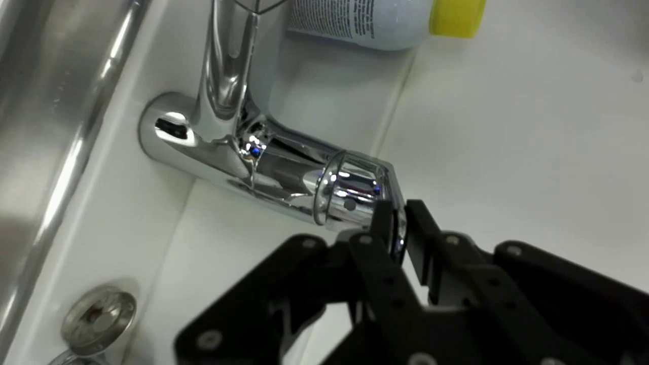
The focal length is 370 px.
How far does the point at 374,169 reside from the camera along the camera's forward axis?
0.738 feet

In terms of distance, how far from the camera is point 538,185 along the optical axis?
26.2 centimetres

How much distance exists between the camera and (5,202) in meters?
0.27

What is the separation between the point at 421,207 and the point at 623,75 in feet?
0.67

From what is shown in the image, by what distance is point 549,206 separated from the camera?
10.19 inches

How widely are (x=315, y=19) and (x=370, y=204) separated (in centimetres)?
14.4

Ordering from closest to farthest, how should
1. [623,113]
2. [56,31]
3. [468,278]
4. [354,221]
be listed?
[468,278], [354,221], [623,113], [56,31]

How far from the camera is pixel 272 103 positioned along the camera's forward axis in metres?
0.33

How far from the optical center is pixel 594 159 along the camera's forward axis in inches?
9.94

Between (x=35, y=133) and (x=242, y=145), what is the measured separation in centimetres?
16.4

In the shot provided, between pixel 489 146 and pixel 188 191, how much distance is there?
25.9cm

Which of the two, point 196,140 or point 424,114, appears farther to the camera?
point 424,114

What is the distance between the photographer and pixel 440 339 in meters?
0.08

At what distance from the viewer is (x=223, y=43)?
0.19m

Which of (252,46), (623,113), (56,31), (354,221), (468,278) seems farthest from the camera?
(56,31)

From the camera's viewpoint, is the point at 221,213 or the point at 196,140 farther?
the point at 221,213

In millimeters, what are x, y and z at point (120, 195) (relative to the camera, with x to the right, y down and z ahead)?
(-157, 9, 282)

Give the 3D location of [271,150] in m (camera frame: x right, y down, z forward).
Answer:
(-0.035, -0.021, 0.234)

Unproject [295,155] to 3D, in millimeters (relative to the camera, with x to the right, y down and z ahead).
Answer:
(-20, -18, 232)

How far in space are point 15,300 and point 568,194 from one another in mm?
391

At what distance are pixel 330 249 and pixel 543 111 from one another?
0.22 metres

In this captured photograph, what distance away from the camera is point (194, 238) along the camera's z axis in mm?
340

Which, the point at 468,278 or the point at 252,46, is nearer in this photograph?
the point at 468,278
